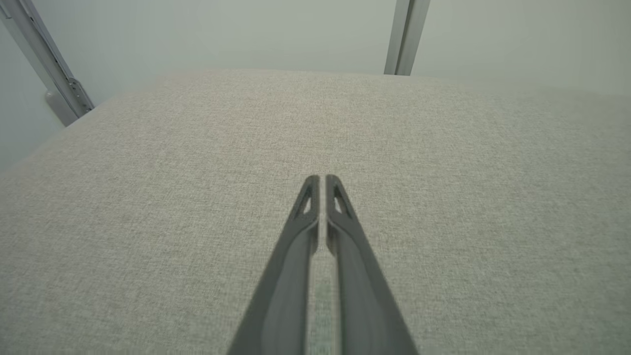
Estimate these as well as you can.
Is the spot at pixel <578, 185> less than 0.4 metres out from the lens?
Yes

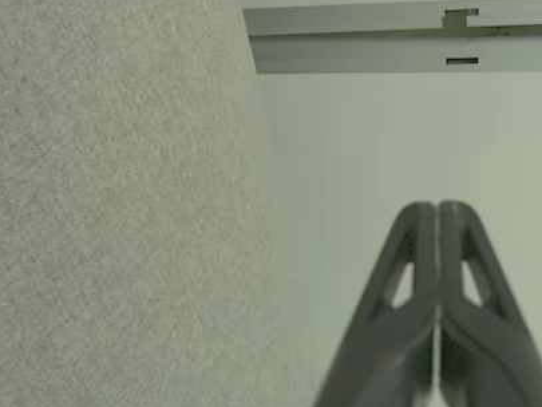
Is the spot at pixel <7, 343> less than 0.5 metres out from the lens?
Yes

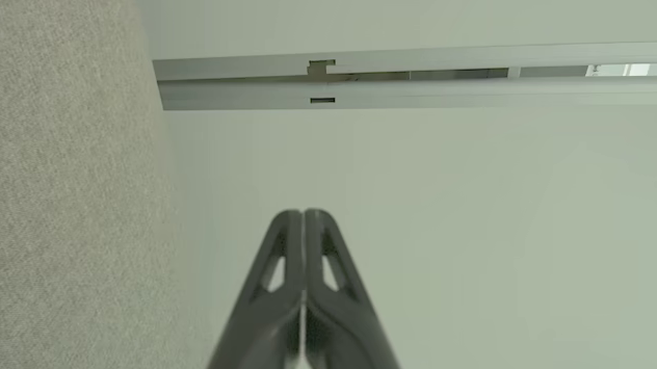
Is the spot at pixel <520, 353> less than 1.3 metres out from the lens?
Yes

